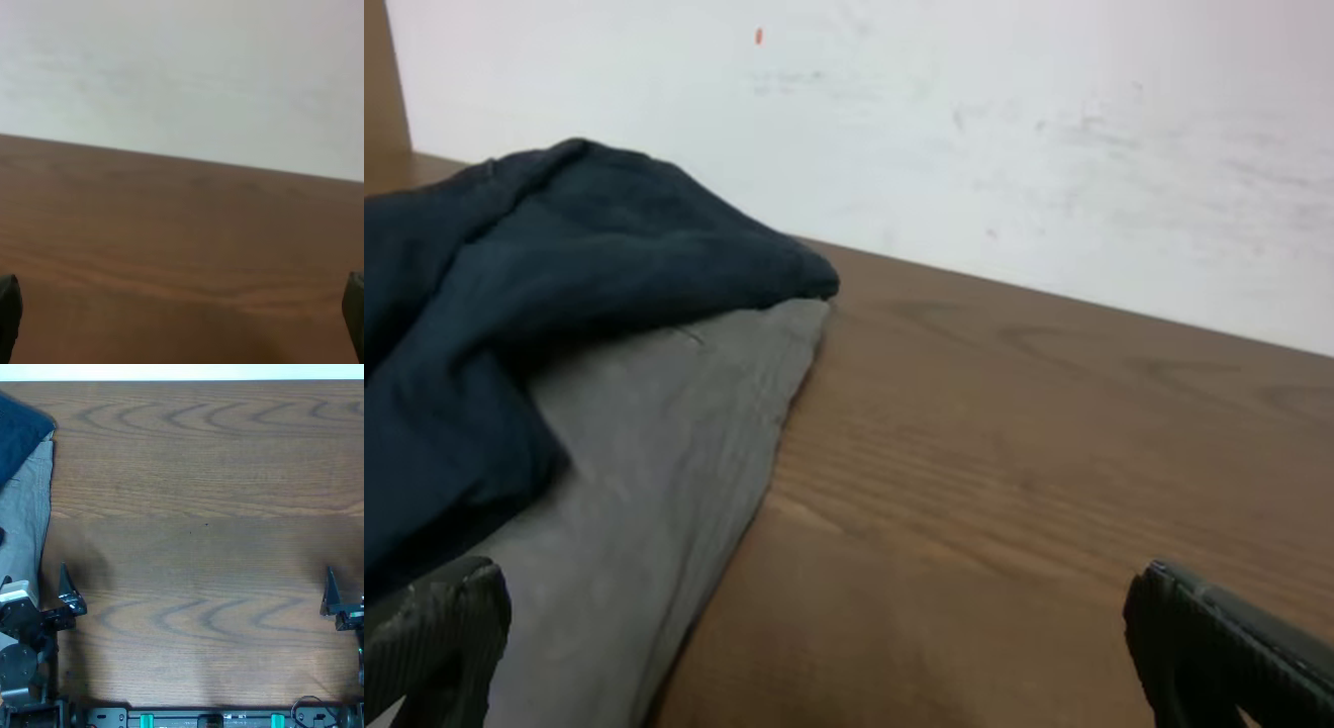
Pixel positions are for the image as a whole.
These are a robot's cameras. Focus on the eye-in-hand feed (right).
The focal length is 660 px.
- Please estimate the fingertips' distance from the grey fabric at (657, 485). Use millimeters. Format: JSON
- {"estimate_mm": 190}
